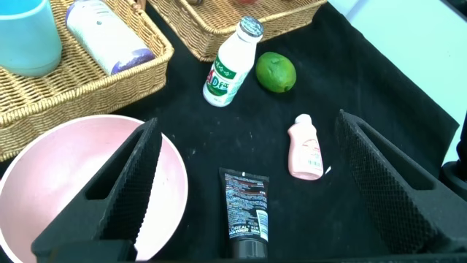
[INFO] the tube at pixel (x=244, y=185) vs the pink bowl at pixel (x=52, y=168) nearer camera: The pink bowl
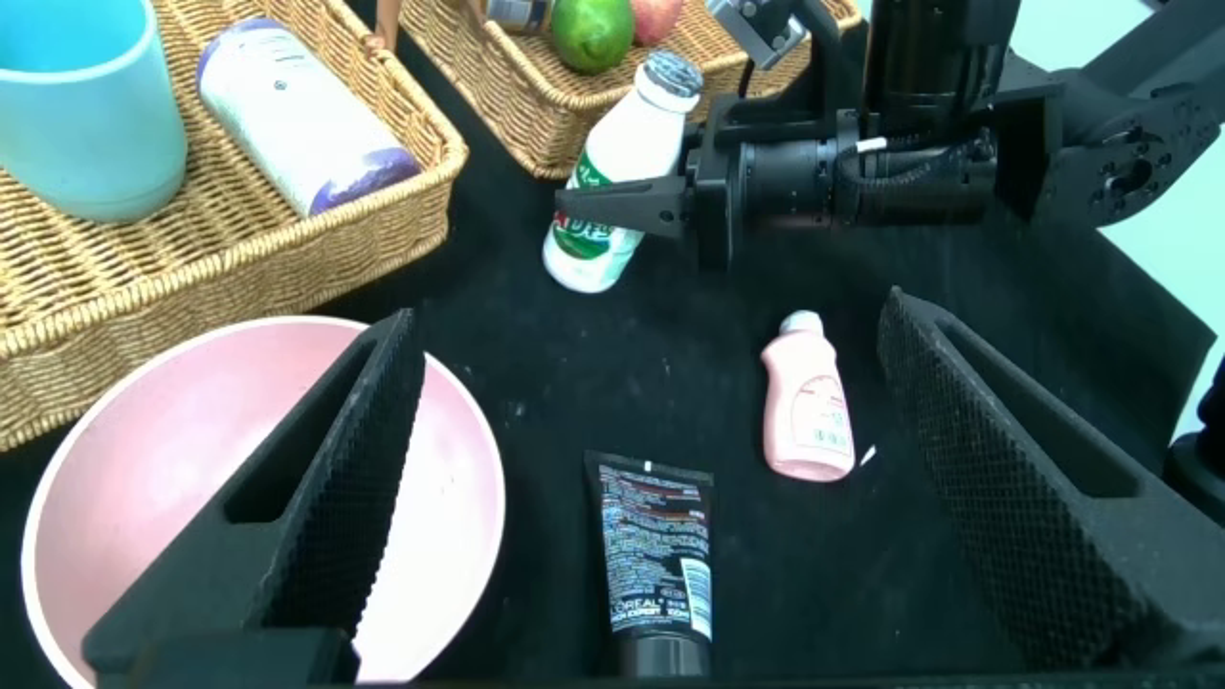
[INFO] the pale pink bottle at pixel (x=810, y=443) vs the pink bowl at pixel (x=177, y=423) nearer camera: The pink bowl
